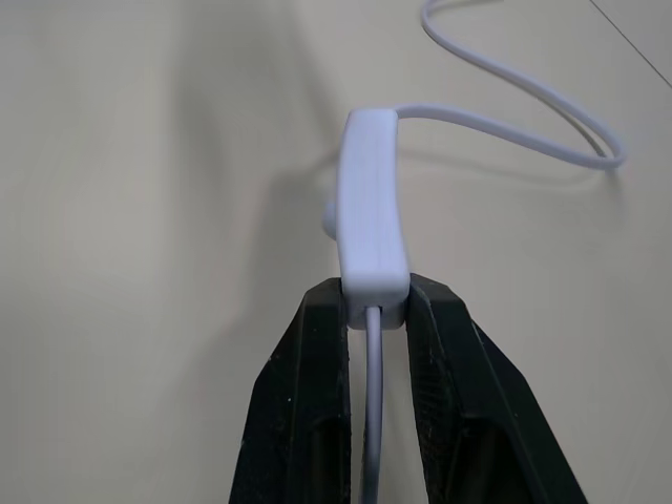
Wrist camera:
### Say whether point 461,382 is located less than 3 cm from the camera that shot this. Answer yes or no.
no

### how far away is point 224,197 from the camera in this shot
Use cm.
The distance between the lens and point 224,197 is 17.3 cm.

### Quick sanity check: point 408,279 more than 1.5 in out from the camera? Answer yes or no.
yes

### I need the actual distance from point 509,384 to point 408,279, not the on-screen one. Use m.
The Euclidean distance from point 509,384 to point 408,279 measures 0.028 m.

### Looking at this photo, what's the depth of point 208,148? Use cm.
Seen from the camera, point 208,148 lies at a depth of 18.8 cm.

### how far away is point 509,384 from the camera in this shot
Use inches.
In camera coordinates, point 509,384 has a depth of 2.5 in.

